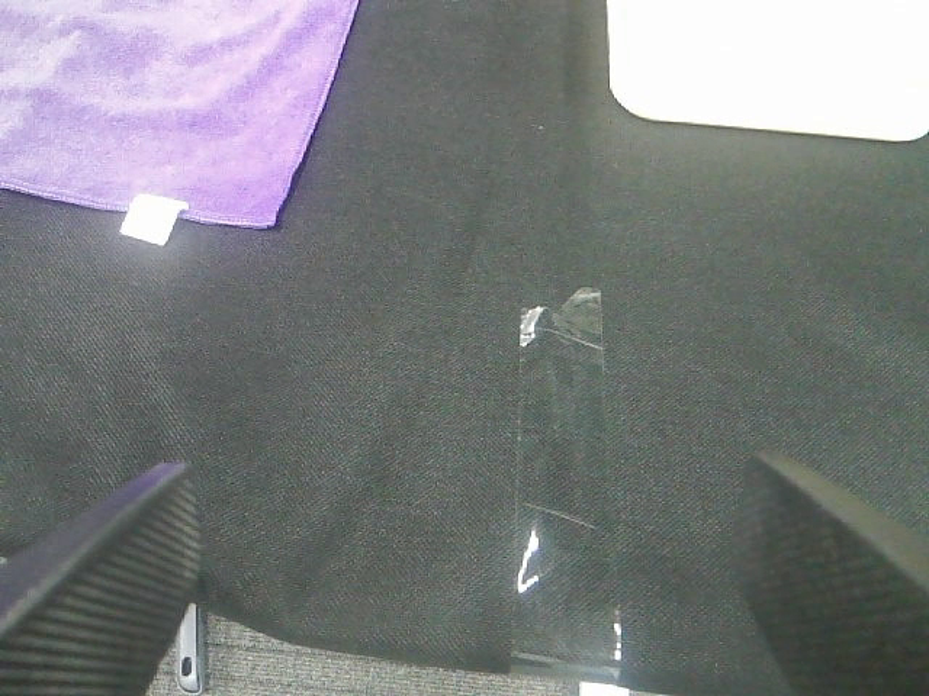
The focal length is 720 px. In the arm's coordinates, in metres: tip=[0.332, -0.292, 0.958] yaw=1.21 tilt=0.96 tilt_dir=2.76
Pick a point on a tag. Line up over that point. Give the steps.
Tag: pixel (150, 221)
Where the gripper would land: (435, 692)
Error right in the picture ≈ -0.165 m
Error up in the picture ≈ 0.238 m
Picture right, in the arm's axes = (cos(yaw), sin(yaw)) = (cos(1.21), sin(1.21)) = (0.353, 0.936)
Picture up, in the arm's axes = (-sin(yaw), cos(yaw)) = (-0.936, 0.353)
Move = error right × picture right + error up × picture up = -0.165 × (0.353, 0.936) + 0.238 × (-0.936, 0.353) = (-0.281, -0.070) m
Goal = tip + move = (0.332, -0.292) + (-0.281, -0.070) = (0.051, -0.362) m
Distance to move = √((-0.281)² + (-0.070)²) = 0.290 m
Already lined up (within 0.02 m)? 0.290 ≥ 0.02, so no
